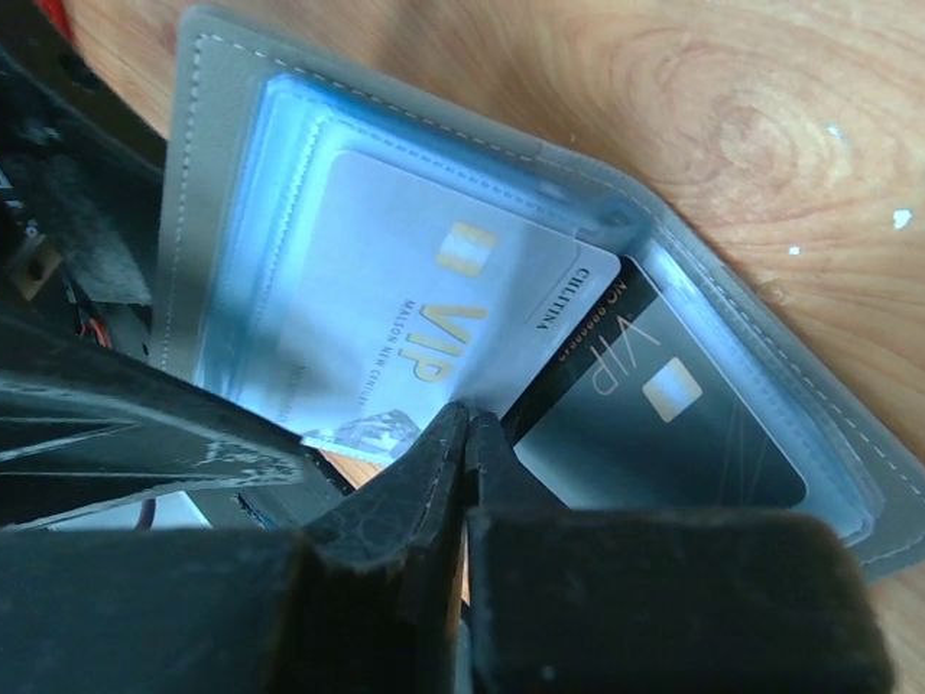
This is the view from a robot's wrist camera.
- How wide is the silvery credit card at (442, 292), so I know how far to open the claw in inches? Roughly is fine.
= 2
